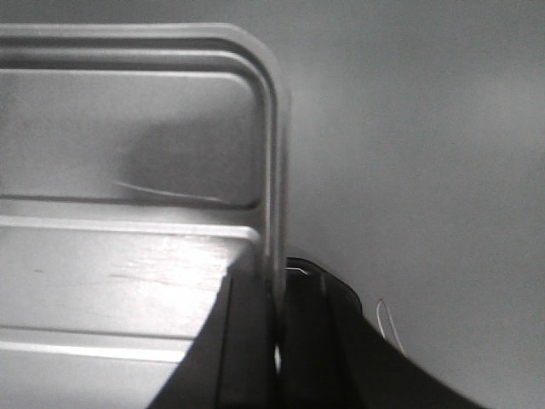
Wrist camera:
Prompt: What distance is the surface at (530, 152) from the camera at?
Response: 101.7 centimeters

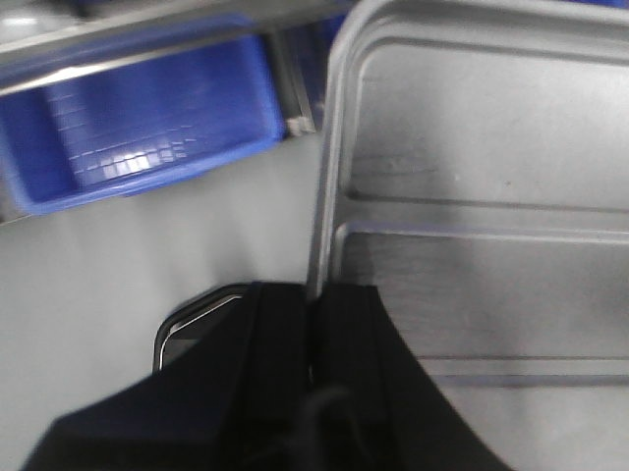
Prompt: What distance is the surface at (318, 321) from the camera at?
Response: 10.7 centimeters

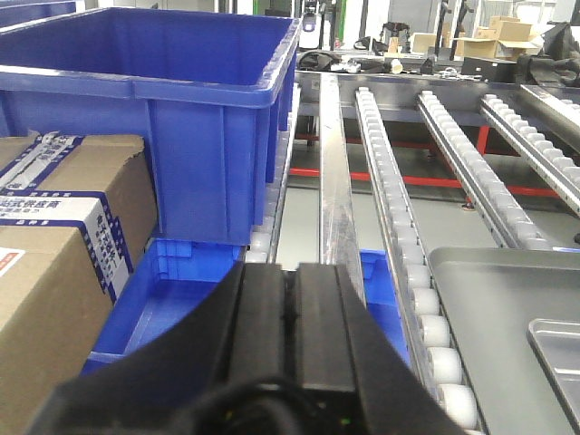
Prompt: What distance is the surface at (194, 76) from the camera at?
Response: 77.0 centimeters

